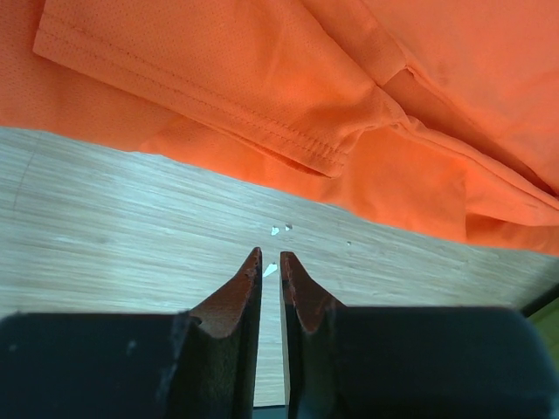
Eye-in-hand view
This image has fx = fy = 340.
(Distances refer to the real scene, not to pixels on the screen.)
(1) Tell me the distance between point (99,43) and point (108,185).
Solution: 8.7 cm
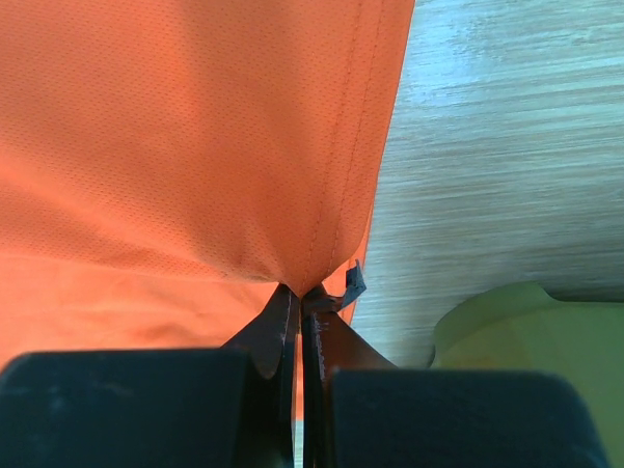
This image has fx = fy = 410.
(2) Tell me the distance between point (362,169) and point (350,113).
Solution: 2.3 cm
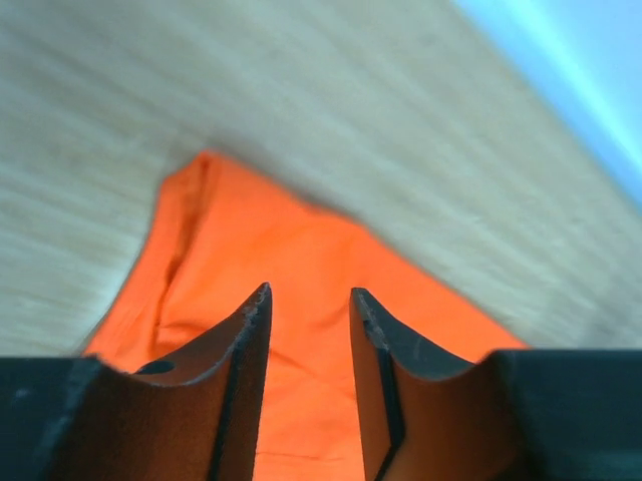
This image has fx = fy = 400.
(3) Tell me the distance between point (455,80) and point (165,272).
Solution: 22.0 cm
